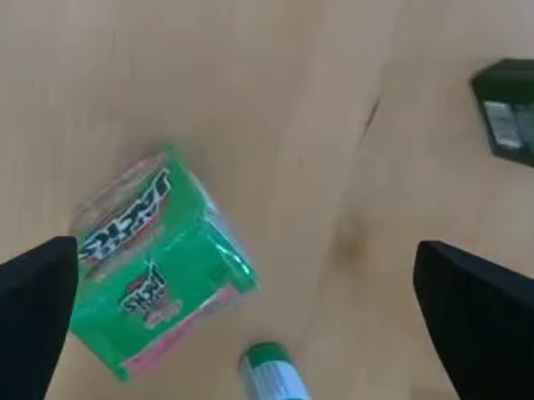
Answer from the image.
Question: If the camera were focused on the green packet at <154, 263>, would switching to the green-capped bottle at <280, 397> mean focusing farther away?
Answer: Yes

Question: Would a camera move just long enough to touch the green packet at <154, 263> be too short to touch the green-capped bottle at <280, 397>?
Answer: Yes

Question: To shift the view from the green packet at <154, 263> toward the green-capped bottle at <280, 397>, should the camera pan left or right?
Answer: Right

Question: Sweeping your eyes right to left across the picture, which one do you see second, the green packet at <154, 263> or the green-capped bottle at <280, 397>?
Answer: The green packet

